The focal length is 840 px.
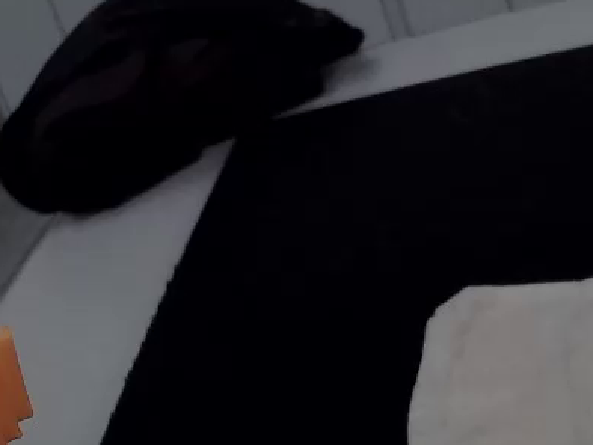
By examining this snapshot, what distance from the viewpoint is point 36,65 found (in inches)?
153.18

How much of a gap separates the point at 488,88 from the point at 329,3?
291.6 centimetres

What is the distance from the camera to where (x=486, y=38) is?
1.025m

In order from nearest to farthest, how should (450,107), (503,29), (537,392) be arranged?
(537,392)
(450,107)
(503,29)

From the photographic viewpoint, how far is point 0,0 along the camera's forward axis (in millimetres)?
3733

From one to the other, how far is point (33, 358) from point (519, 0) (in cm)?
324.1

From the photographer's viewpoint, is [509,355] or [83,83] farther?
[83,83]

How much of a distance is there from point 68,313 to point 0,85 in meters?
3.619

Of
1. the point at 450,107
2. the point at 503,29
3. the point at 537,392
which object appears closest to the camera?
the point at 537,392

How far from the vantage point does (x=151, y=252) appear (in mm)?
738

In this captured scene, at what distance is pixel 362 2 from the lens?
3560 mm

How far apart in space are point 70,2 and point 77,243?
10.542 ft

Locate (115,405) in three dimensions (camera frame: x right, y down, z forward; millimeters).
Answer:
(-118, 117, 512)

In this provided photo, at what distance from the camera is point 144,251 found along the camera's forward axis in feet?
2.436

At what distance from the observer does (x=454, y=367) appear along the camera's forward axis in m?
0.435

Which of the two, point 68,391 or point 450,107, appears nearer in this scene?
point 68,391

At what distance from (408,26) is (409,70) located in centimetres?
270.6

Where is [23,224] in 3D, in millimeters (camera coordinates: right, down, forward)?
(-1176, 9, 3387)

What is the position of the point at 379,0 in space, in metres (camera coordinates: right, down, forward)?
(0.358, -0.976, 3.549)

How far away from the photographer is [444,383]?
426 mm

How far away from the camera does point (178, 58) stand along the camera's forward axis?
86.9 centimetres

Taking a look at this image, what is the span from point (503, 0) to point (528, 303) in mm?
3258
